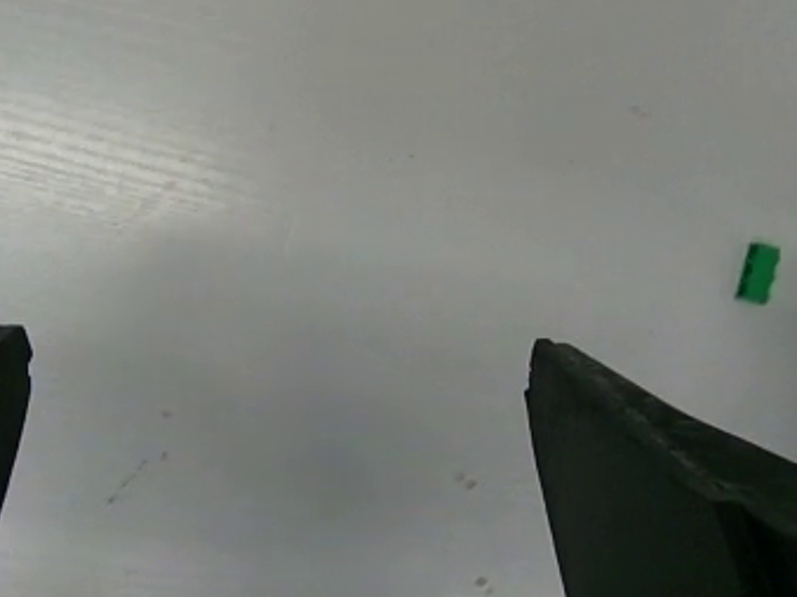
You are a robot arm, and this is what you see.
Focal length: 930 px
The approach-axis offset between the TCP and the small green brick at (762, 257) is 6.0 inches.
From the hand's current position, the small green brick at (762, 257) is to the right.
